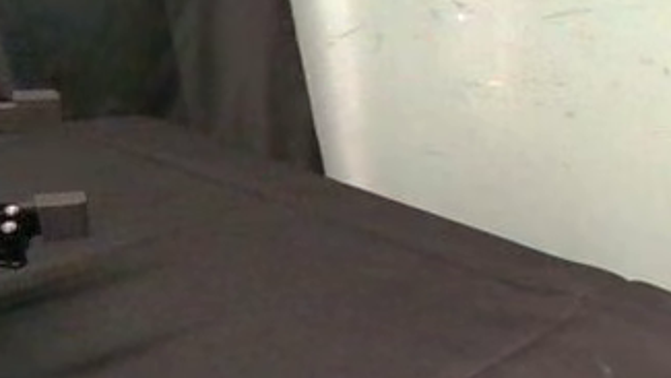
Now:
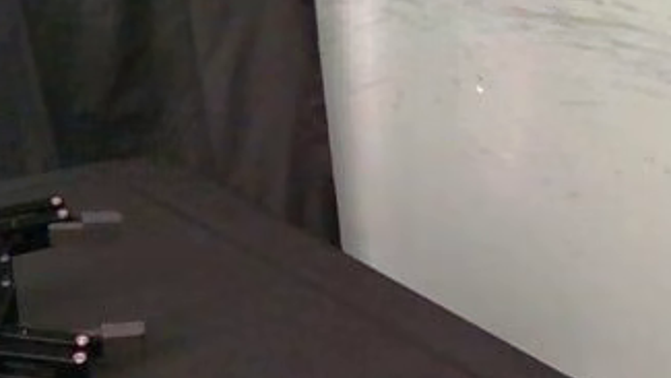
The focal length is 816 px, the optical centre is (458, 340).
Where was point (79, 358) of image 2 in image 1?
[8, 227]
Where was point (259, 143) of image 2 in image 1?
[235, 101]
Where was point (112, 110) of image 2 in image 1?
[76, 70]
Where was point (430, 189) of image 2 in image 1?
[418, 133]
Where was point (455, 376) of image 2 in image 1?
[453, 272]
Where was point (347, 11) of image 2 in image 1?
out of view
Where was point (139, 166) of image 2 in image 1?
[108, 122]
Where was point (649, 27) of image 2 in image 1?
out of view
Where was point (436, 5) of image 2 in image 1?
out of view
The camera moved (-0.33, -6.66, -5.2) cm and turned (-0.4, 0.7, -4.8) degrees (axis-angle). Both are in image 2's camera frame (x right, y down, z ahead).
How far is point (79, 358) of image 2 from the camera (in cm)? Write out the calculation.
Same point in image 1: (8, 227)
Lens distortion: small
With the camera's turn undone = (8, 227) rotated by (0.4, -0.7, 4.8) degrees = (6, 182)
Disparity in y = 182 − 358 = -176 px
Pixels from centre = 182 − 340 = -158 px
Depth = (focal length × move down − pixels from centre × move ahead) ÷ disparity = (816 × (-6.66) − (-158) × (-5.2)) ÷ (-176) = (-5434.56 − 821.6) ÷ (-176) = -6256.16 ÷ (-176) = 35.5 cm
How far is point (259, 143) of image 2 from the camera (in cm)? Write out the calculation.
Same point in image 1: (235, 101)
Lens distortion: small
With the camera's turn undone = (235, 101) rotated by (0.4, -0.7, 4.8) degrees = (245, 76)
Disparity in y = 76 − 143 = -67 px
Pixels from centre = 76 − 340 = -264 px
Depth = (focal length × move down − pixels from centre × move ahead) ÷ disparity = (816 × (-6.66) − (-264) × (-5.2)) ÷ (-67) = (-5434.56 − 1372.8) ÷ (-67) = -6807.36 ÷ (-67) = 101.6 cm
